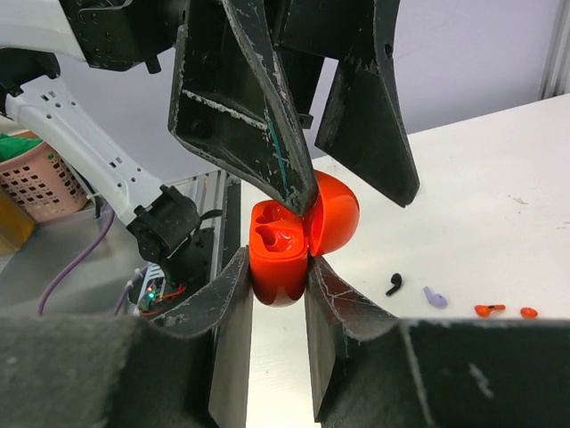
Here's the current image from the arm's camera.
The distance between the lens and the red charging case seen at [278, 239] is 126 mm.
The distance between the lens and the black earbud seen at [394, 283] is 445 mm.
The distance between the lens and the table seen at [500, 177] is 554 mm.
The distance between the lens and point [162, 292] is 526 mm.
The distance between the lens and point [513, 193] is 522 mm.
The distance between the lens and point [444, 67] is 692 mm.
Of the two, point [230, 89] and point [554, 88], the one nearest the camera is point [230, 89].
